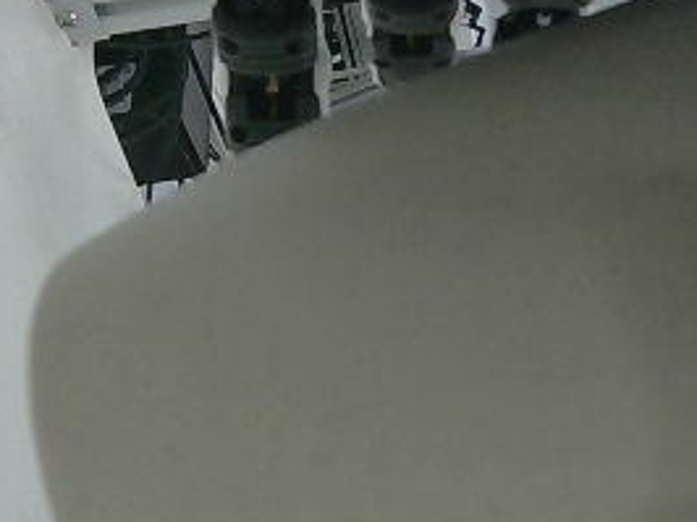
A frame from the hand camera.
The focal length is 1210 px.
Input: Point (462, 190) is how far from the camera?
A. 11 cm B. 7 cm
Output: A
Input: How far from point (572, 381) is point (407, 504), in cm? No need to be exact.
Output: 2 cm
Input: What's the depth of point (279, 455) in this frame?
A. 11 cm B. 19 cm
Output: A
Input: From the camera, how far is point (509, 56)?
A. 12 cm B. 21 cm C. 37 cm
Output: A
